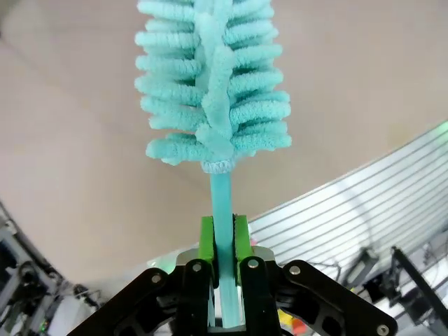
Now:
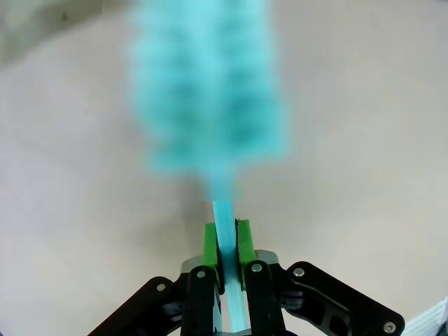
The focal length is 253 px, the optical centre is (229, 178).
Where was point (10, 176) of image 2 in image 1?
[47, 69]
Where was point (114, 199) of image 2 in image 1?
[130, 46]
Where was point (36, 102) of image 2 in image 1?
[61, 11]
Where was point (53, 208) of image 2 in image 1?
[85, 75]
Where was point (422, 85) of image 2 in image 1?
out of view
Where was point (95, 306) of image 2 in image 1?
[129, 151]
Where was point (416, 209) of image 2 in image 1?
[363, 15]
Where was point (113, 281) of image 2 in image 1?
[139, 116]
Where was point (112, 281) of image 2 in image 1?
[139, 115]
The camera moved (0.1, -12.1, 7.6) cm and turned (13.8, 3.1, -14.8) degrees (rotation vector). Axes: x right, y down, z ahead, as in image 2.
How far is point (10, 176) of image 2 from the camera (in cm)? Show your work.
Same point in image 1: (47, 69)
Lens distortion: too large to triangulate
Depth ≈ 16.5 cm
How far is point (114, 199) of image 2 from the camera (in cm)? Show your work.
Same point in image 1: (130, 46)
Lens distortion: too large to triangulate
Depth ≈ 17.9 cm
